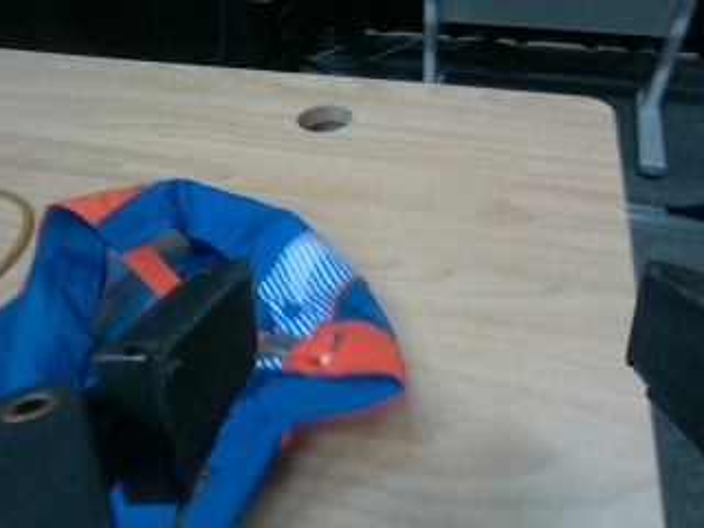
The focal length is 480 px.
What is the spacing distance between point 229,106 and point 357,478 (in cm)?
37.6

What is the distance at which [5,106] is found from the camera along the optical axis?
50.8cm

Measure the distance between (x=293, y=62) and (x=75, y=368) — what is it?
1.880 metres

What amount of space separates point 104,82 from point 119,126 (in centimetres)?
11.4

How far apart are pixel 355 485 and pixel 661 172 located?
1407mm

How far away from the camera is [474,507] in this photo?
0.634ft

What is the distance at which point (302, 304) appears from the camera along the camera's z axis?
0.846 ft

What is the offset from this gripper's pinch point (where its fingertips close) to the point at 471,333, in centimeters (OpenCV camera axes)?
(4.6, 3.1, 14.4)

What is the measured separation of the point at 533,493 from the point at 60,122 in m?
0.505

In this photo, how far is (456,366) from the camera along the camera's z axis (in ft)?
0.792

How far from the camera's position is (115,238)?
262mm

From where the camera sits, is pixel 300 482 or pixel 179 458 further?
pixel 300 482

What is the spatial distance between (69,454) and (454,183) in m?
0.326

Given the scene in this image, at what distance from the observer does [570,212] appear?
0.316m

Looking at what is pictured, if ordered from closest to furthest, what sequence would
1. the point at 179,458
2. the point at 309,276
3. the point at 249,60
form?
the point at 179,458 → the point at 309,276 → the point at 249,60

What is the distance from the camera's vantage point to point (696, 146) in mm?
1360

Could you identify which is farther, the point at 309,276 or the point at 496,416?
the point at 309,276

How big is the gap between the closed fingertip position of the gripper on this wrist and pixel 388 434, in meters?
0.131

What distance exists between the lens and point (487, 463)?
206 millimetres

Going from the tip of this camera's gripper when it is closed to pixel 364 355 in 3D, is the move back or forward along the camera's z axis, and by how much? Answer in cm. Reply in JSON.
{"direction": "forward", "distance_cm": 10.3}

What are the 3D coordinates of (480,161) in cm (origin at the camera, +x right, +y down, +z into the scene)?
(10.1, -8.0, 36.7)

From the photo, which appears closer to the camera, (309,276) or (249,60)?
(309,276)

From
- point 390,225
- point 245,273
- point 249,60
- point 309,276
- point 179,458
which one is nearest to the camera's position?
point 179,458

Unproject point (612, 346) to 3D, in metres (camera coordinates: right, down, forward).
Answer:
(0.137, 0.043, 0.239)

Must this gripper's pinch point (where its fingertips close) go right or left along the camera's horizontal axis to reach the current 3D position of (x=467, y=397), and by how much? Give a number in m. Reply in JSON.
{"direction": "right", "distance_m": 0.037}

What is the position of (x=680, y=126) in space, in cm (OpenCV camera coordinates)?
(106.2, -44.5, 144.5)

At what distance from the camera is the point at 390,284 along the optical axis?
0.286m
